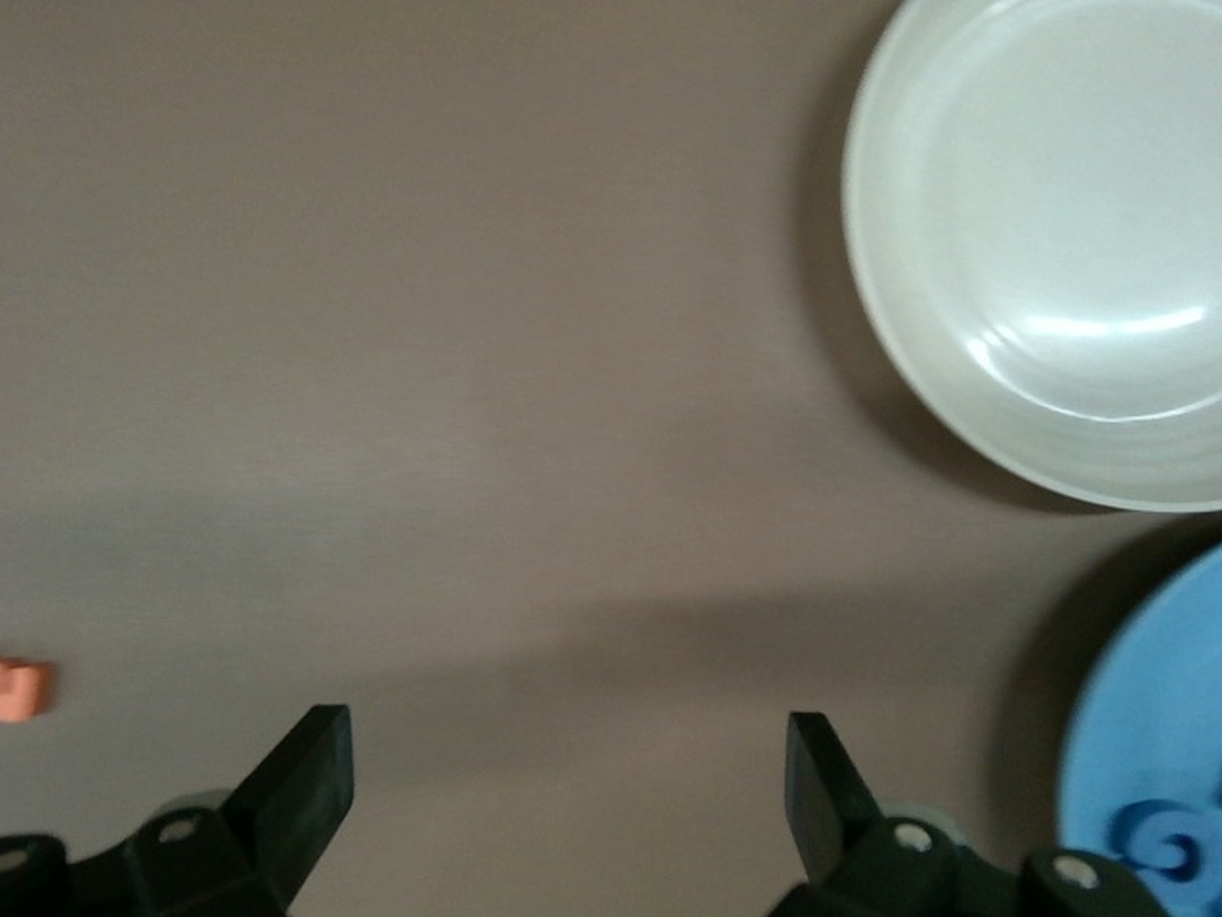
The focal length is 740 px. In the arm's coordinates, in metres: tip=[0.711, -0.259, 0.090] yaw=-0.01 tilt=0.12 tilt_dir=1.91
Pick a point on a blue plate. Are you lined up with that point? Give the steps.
Blue plate: at (1142, 744)
Where the gripper would land: (598, 653)
Gap right in the image ≈ 0.180 m
Gap up in the image ≈ -0.030 m
Image right, in the arm's axes = (cos(yaw), sin(yaw)) = (cos(-0.01), sin(-0.01)) = (1.000, -0.010)
Image up, in the arm's axes = (-sin(yaw), cos(yaw)) = (0.010, 1.000)
Move = gap right · image right + gap up · image up = 0.180 · (1.000, -0.010) + (-0.030) · (0.010, 1.000) = (0.180, -0.032) m
Goal = tip + move = (0.711, -0.259) + (0.180, -0.032) = (0.891, -0.291) m
Length of the move = √(0.180² + (-0.032)²) = 0.183 m
Lined up (within 0.02 m)? 0.183 ≥ 0.02, so no
